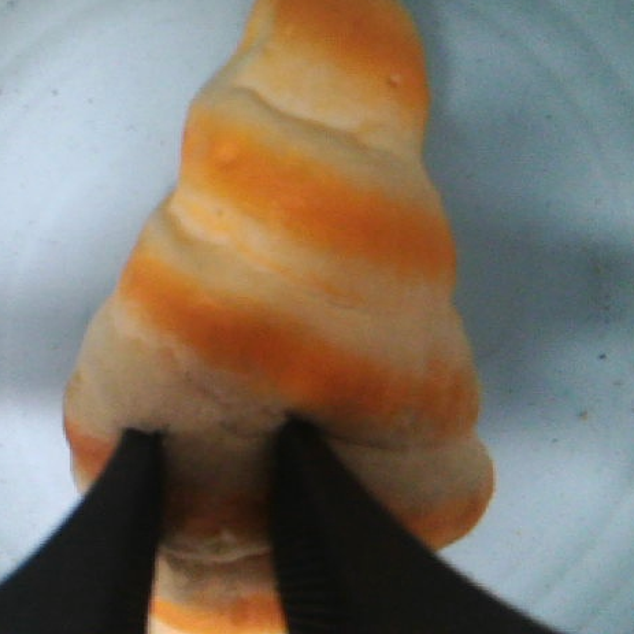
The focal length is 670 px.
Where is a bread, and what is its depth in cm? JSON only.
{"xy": [286, 286], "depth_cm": 10.6}
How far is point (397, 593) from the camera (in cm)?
6.6
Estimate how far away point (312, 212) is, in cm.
10.7
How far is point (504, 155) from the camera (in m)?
0.146
